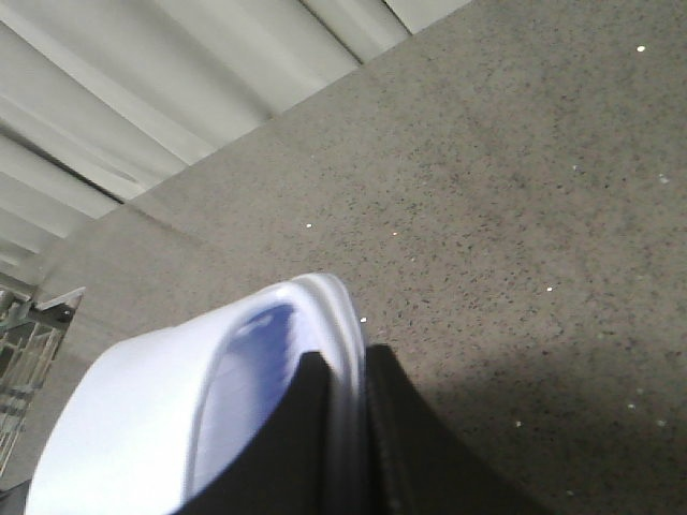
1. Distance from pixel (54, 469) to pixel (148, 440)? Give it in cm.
4.6 centimeters
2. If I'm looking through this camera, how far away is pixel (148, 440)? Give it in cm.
16.1 centimeters
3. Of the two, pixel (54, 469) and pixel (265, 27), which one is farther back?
Pixel (265, 27)
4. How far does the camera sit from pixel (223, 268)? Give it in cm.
62.2 centimeters
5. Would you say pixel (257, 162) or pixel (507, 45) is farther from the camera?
Pixel (257, 162)
